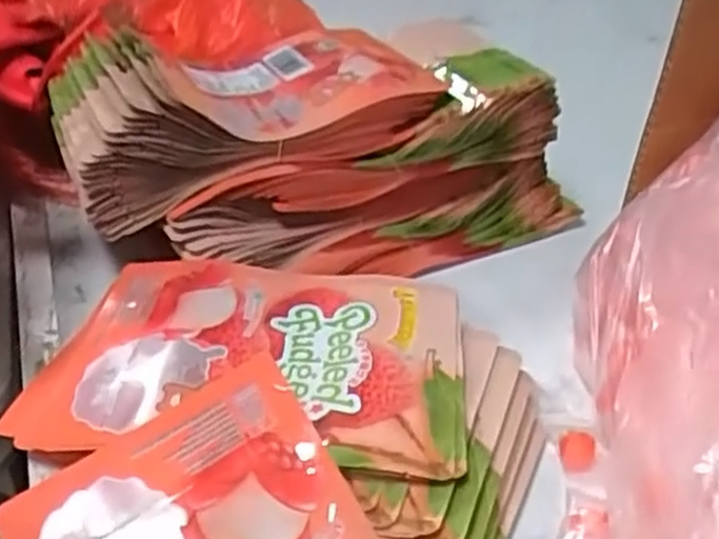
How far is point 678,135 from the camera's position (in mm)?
520

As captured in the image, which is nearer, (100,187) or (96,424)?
(96,424)

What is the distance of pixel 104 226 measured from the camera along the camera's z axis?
0.51 m

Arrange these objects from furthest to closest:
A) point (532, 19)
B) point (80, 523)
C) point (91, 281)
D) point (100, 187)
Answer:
1. point (532, 19)
2. point (91, 281)
3. point (100, 187)
4. point (80, 523)

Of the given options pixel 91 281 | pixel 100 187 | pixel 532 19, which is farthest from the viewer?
pixel 532 19

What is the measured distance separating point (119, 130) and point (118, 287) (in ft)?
0.33

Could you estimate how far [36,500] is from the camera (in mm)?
381

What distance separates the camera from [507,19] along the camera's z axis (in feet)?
3.49

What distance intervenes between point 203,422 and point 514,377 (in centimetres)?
18.2

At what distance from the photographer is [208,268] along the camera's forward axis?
1.663 ft

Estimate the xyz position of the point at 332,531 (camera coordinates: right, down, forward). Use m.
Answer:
(-0.013, 0.122, 0.373)

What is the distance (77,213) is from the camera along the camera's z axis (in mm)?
604

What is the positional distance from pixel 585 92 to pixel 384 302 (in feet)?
2.81

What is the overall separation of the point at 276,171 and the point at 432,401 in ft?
0.65

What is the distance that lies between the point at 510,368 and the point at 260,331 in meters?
0.15

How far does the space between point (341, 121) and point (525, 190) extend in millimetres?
170

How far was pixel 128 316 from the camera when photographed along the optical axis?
0.47 m

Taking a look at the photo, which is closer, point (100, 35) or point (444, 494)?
point (444, 494)

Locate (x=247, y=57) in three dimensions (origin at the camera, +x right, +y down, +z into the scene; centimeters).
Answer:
(-8.9, -16.9, 62.7)

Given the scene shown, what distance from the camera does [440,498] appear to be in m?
0.38

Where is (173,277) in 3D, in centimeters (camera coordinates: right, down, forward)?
(-11.9, 0.5, 50.0)

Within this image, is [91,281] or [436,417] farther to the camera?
[91,281]

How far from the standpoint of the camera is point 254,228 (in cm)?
53.2
